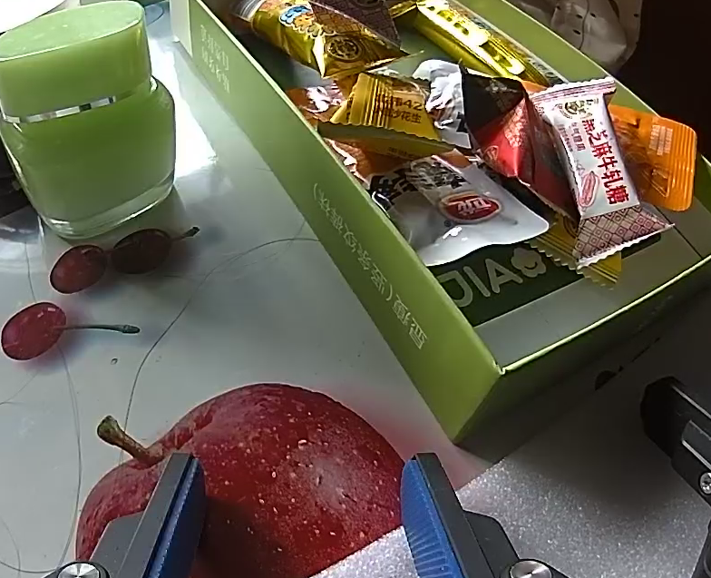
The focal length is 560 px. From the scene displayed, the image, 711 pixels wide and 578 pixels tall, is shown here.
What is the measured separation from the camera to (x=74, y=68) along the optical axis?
12.3 cm

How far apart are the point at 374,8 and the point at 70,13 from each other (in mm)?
97

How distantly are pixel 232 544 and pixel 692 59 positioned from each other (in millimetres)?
935

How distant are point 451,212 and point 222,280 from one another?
0.070 meters

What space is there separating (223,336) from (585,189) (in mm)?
120

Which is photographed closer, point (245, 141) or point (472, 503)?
point (472, 503)

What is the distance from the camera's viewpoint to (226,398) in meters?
0.138

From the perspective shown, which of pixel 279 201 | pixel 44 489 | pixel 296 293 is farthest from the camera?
pixel 279 201

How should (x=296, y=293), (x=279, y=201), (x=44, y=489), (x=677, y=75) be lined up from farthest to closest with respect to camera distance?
(x=677, y=75)
(x=279, y=201)
(x=296, y=293)
(x=44, y=489)

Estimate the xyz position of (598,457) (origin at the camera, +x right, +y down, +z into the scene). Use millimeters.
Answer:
(67, 44, 136)

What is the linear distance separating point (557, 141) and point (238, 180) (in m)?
0.111

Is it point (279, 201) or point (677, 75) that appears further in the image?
point (677, 75)

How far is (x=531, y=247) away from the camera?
0.187 m

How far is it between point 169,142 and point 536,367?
125 millimetres

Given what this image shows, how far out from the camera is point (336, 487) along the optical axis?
0.420ft

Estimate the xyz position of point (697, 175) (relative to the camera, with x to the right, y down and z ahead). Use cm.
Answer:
(13.8, -4.7, 19.1)

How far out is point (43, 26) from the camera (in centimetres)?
13.3

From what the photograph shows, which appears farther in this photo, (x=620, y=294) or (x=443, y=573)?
(x=620, y=294)

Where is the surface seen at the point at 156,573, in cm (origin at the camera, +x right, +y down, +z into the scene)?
(-3.0, 4.4, 7.4)

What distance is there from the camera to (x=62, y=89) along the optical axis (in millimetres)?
125

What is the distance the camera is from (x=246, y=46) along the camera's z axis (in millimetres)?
249

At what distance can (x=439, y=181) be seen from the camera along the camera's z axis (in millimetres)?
172

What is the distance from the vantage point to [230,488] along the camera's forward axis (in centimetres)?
12.3
